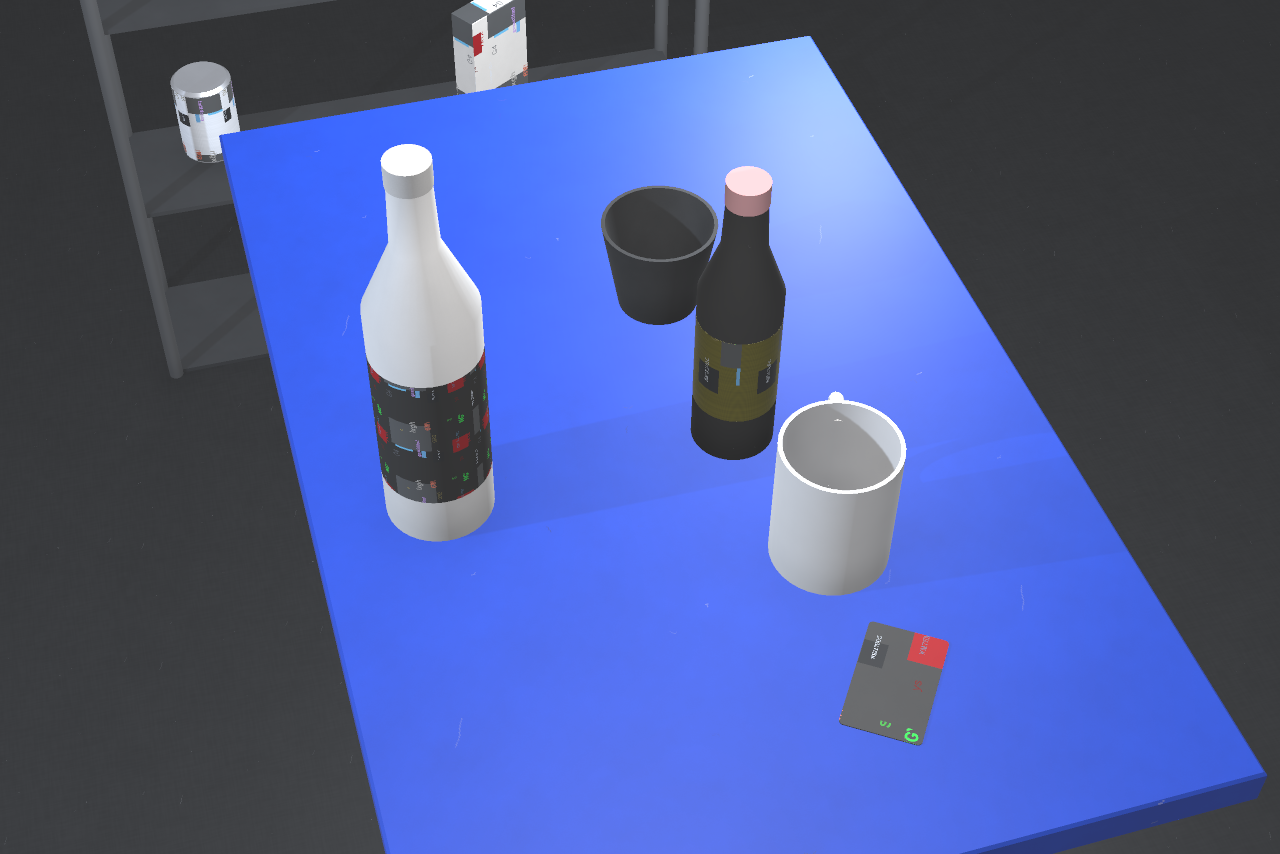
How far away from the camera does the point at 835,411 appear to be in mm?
1243

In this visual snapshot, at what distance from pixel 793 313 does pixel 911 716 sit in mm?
378

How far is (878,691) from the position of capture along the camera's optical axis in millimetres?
1203

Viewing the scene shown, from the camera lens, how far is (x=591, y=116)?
1.615 m

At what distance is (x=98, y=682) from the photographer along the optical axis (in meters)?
2.179

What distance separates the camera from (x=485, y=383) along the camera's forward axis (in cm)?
122.0

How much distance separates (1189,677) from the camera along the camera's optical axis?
47.80 inches

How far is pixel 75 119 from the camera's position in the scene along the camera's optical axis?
2.908m

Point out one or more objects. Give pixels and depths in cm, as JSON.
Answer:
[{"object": "bottle", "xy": [426, 365], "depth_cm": 116.3}, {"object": "cup", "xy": [658, 236], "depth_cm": 145.6}]

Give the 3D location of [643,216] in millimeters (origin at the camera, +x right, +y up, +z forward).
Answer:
(3, 162, 1443)

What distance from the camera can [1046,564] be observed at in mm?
1278

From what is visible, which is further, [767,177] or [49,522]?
[49,522]

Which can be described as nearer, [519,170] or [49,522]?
[519,170]

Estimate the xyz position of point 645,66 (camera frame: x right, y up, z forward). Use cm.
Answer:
(0.5, 32.1, 166.6)

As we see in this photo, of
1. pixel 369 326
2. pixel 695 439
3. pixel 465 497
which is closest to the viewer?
pixel 369 326

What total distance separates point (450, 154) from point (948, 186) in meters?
1.397

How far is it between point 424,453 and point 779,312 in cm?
25.4

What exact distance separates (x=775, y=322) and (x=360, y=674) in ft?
1.177
